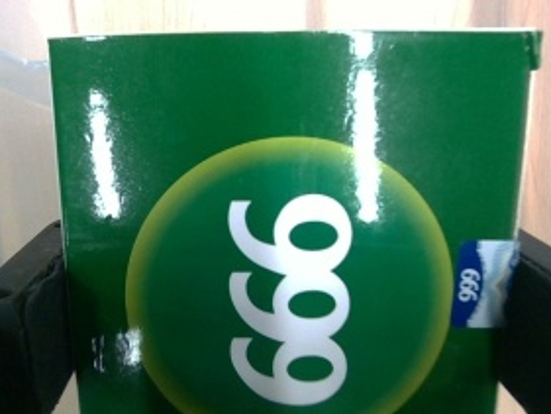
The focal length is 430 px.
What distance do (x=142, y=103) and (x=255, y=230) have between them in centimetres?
2.7

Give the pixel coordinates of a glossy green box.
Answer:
(293, 214)

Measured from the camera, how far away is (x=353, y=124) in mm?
69

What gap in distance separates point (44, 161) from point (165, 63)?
122mm

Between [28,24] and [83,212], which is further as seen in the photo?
[28,24]

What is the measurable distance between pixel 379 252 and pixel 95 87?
0.053m

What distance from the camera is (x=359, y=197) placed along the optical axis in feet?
0.233

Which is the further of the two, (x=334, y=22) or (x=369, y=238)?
(x=334, y=22)

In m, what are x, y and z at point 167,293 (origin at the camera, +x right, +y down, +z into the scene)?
(-0.018, 0.015, 0.071)

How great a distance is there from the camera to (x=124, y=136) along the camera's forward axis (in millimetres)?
66

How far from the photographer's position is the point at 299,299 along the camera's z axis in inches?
2.87

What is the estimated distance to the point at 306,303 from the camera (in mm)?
73

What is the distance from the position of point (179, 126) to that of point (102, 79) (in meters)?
0.014

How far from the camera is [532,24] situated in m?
0.201

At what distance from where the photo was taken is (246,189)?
0.225 feet

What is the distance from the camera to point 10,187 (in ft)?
0.520

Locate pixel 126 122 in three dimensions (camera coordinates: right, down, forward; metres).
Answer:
(-0.024, -0.013, 0.066)

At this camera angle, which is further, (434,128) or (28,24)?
(28,24)
